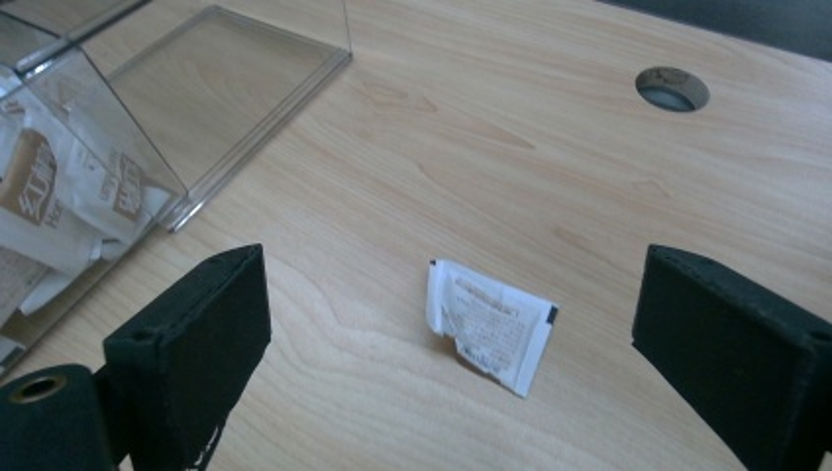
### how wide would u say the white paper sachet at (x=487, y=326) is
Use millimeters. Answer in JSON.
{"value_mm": 60}

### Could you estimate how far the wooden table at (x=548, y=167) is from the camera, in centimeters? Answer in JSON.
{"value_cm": 26.5}

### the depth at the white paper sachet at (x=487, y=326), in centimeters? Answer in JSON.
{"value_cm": 20.4}

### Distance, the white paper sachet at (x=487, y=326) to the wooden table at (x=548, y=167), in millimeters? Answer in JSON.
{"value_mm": 116}

